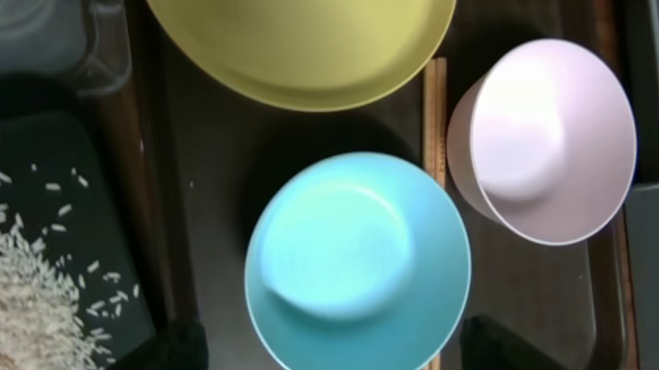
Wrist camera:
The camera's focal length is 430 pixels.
Input: sideways offset the light-blue bowl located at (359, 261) vs gripper
Answer in cm.
Output: right by 1.7
Input: Tell me whether the jaws would still fall short of the light-blue bowl once pushed 30 cm along their axis.
Output: No.
